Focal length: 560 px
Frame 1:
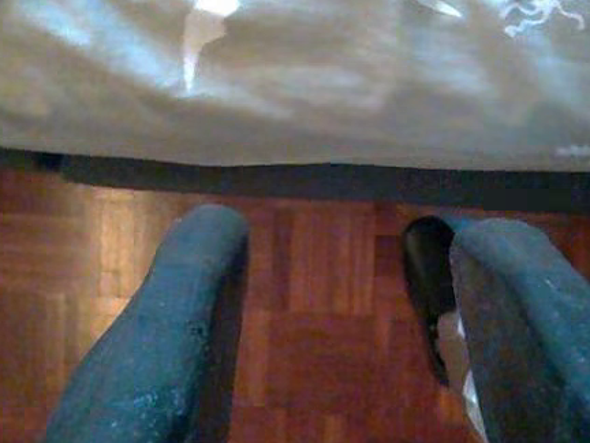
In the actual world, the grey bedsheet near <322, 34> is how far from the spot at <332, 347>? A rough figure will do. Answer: 524 mm
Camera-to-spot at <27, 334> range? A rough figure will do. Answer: 762 mm
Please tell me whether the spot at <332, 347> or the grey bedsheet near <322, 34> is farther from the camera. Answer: the spot at <332, 347>
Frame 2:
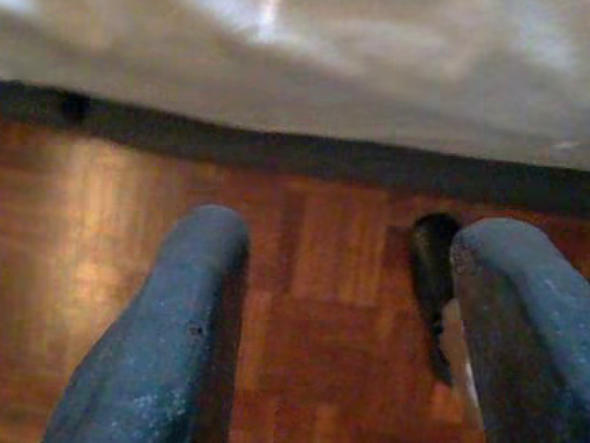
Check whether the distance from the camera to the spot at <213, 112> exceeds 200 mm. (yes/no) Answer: yes
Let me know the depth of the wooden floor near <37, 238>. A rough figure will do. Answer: 721 mm
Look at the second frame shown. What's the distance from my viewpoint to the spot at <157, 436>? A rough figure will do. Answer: 55 mm
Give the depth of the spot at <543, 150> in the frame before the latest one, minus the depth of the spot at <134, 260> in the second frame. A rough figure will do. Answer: -448 mm
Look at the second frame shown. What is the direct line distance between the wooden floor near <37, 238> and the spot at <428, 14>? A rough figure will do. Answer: 637 mm
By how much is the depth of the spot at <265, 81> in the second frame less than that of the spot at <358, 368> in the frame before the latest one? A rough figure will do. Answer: 422 mm
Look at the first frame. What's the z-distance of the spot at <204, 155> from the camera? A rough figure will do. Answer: 335 mm
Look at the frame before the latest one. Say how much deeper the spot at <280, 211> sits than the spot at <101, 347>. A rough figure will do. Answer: 628 mm
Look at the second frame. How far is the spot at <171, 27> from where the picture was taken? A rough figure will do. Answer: 253 mm
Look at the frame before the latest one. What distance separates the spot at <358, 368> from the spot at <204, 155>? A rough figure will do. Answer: 448 mm
